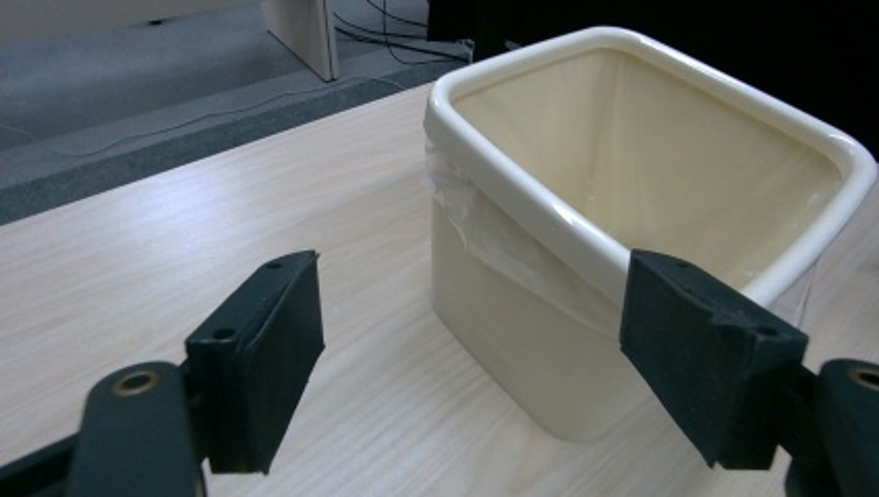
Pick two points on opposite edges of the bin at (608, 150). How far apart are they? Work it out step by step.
Actual size ≈ 21.4 cm
Edges: (436, 312), (764, 95)
Apparent size = sqrt((764 - 436)^2 + (312 - 95)^2) = 393 px
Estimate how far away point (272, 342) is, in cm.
7.4
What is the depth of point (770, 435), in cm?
6.8
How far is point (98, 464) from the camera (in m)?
0.049
